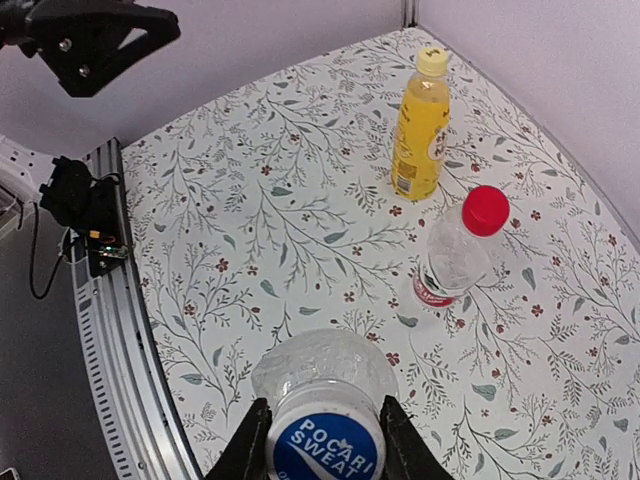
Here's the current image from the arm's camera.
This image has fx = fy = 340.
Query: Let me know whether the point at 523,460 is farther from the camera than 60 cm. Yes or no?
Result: no
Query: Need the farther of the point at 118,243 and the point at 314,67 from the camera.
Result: the point at 314,67
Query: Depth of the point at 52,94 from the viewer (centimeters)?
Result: about 46.7 cm
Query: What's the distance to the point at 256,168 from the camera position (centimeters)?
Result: about 52.2 cm
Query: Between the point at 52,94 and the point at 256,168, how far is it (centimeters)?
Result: about 44.3 cm
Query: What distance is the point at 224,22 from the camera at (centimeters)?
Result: about 54.4 cm
